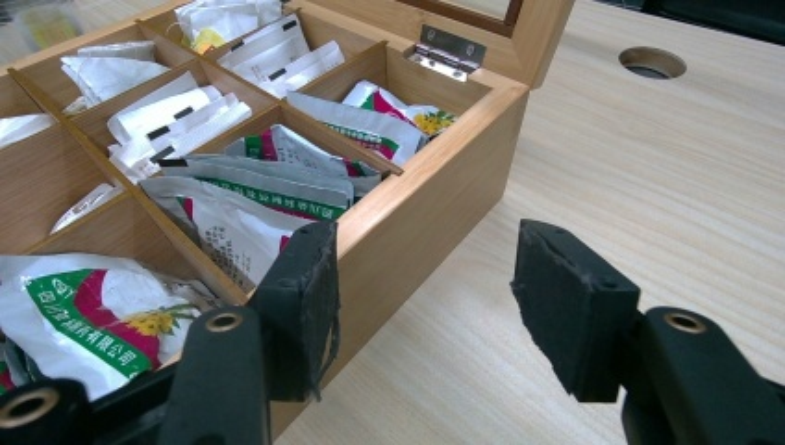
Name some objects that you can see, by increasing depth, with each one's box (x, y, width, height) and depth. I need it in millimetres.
1. green and white packet: [0, 254, 204, 146], 119 mm
2. green and white packet: [161, 161, 193, 60], 144 mm
3. green and white packet: [139, 176, 172, 115], 151 mm
4. wooden compartment box: [0, 0, 572, 380], 152 mm
5. green and white packet: [224, 124, 157, 74], 168 mm
6. green and white packet: [287, 91, 141, 74], 169 mm
7. white paper packet: [107, 85, 115, 60], 197 mm
8. white paper packet: [107, 70, 93, 71], 210 mm
9. white paper packet: [257, 41, 87, 57], 228 mm
10. white paper packet: [217, 15, 92, 55], 235 mm

